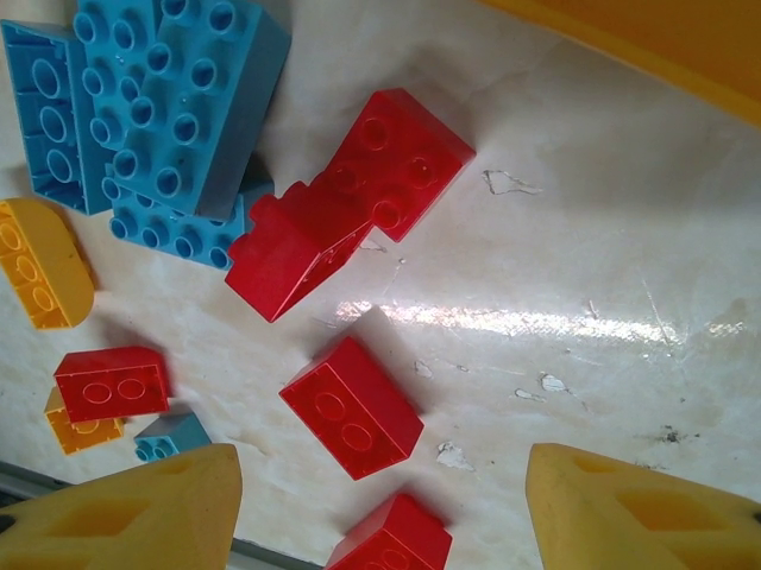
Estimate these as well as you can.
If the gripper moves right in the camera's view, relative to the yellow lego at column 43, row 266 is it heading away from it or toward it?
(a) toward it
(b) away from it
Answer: (b) away from it
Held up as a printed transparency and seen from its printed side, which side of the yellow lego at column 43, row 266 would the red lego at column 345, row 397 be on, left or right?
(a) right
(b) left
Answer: (a) right
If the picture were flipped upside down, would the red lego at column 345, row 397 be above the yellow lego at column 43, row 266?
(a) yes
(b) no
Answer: (a) yes
